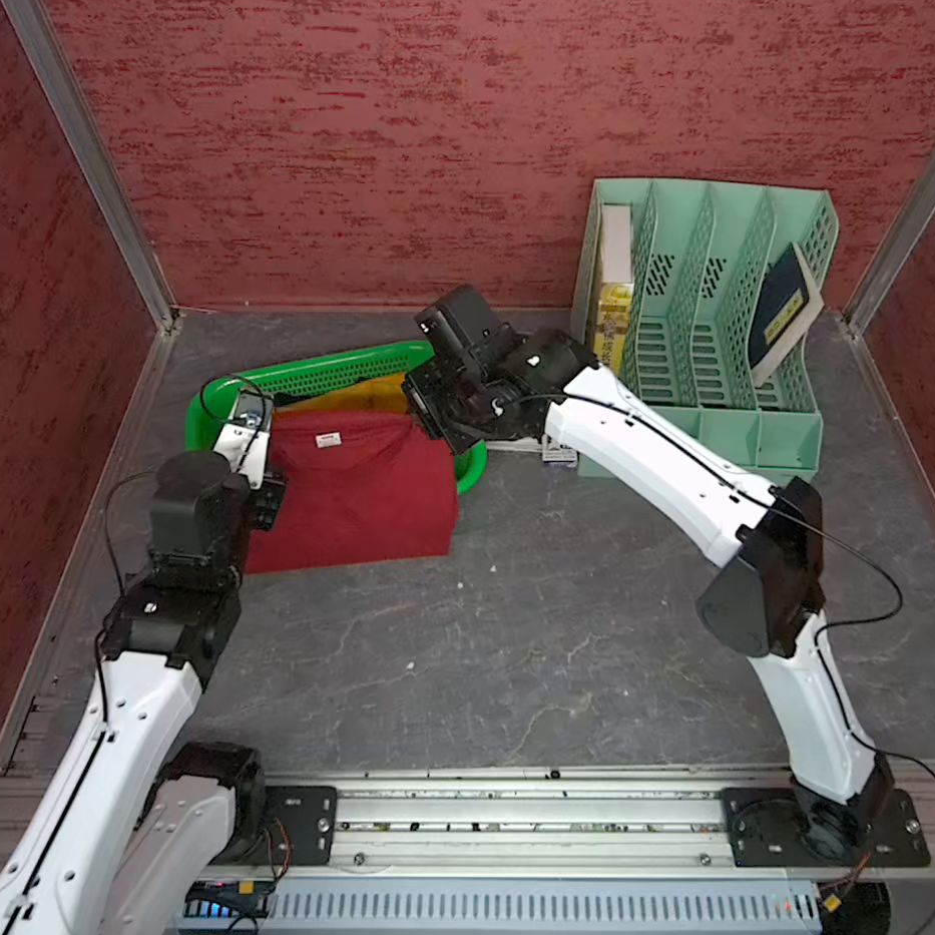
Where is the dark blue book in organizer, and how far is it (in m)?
(791, 300), 1.040 m
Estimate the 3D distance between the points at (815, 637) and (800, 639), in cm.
2.1
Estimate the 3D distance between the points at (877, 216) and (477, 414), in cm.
80.4
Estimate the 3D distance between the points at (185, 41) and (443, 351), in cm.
57.3
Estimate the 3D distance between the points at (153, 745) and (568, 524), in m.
0.60
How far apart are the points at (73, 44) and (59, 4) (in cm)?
5.0
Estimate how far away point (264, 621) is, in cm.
89.5
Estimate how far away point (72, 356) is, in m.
0.99
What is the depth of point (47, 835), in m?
0.43
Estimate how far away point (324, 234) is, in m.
1.15
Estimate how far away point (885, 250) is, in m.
1.15
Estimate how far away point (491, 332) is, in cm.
65.3
